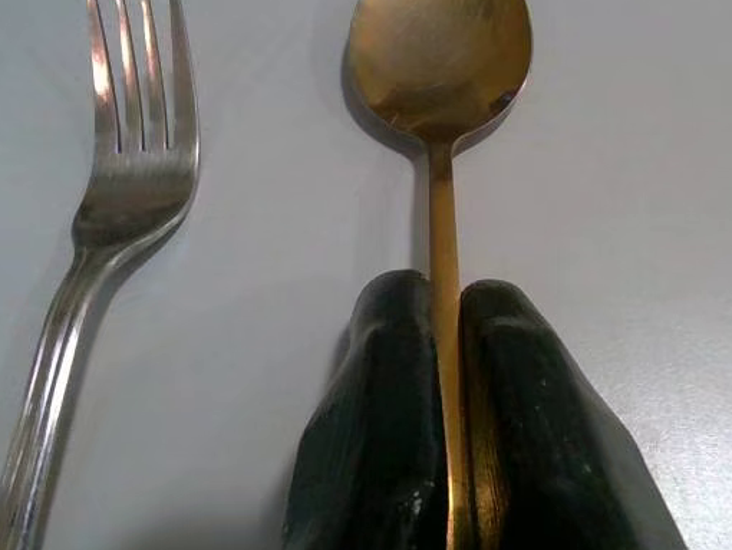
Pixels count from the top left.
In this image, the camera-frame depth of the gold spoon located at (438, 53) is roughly 5.0 in.
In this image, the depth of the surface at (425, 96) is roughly 5.0 in.
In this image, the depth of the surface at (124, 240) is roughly 4.7 in.
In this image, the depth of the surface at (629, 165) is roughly 4.7 in.
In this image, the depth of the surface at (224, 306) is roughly 4.6 in.
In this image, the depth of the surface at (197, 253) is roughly 4.8 in.
